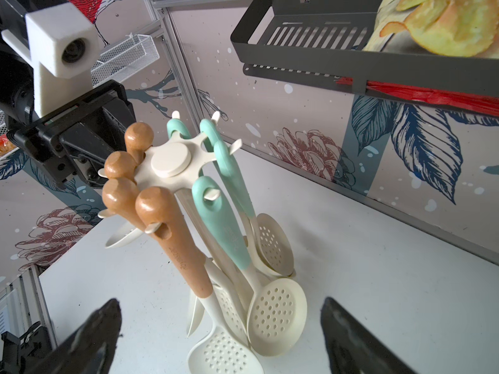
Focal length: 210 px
sideways move to the rack at <325, 53> (cm) = 12.2 to the right
the rack at <325, 53> depth estimate (cm) = 24.6
wrist cam up-down from the tool axis to the rack at <325, 53> (cm) = 10.7 up
